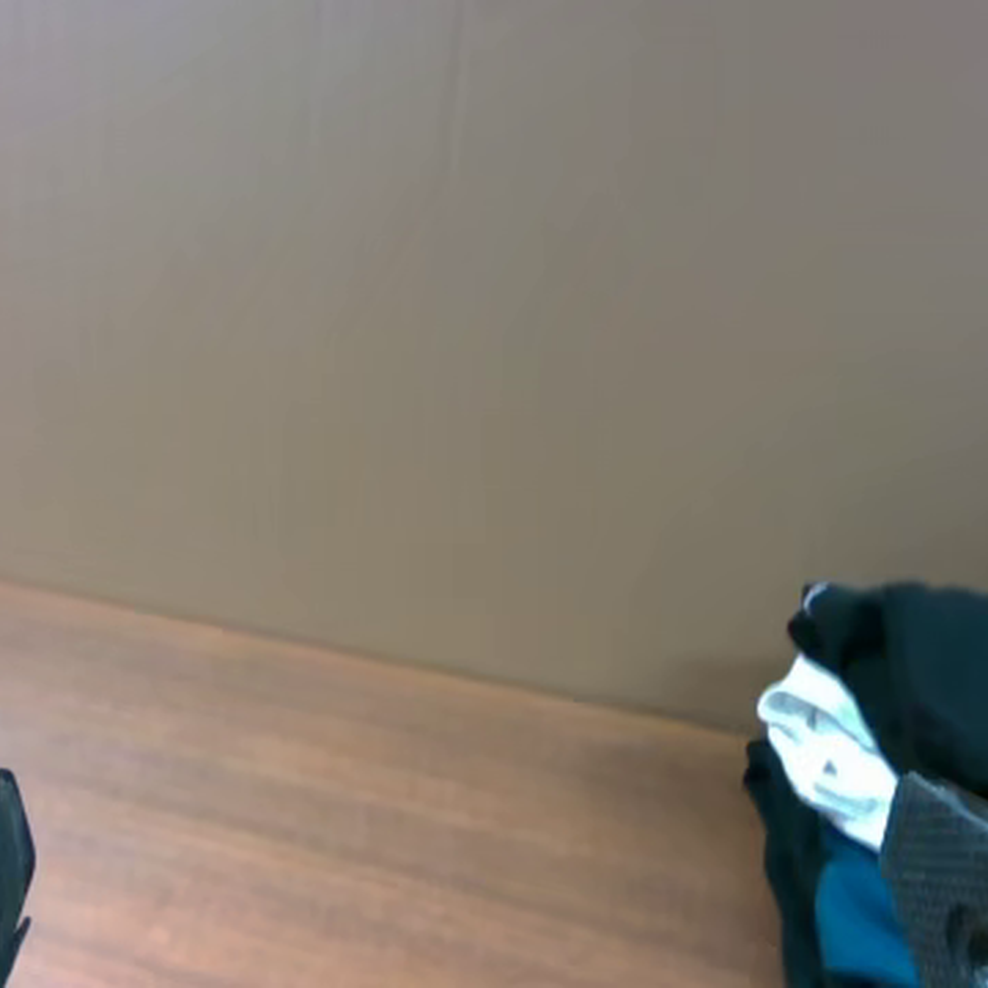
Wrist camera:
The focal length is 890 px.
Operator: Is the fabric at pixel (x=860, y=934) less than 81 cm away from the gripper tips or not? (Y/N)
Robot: Y
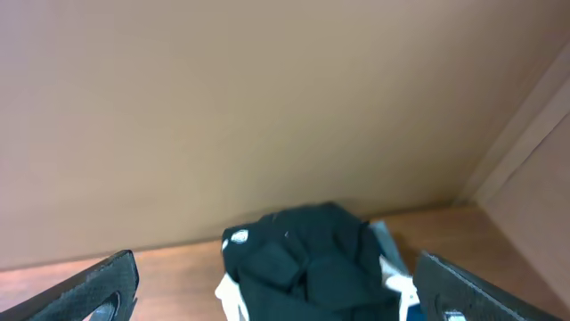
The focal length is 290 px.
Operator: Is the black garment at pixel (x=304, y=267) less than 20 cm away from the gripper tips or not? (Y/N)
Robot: N
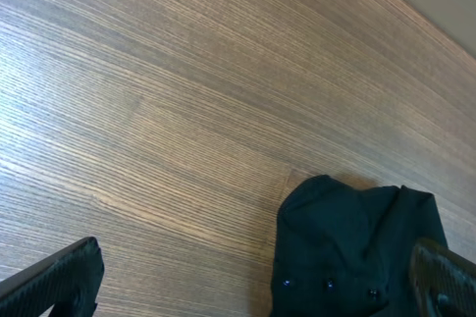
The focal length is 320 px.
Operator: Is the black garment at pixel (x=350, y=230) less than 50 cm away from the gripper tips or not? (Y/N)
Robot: Y
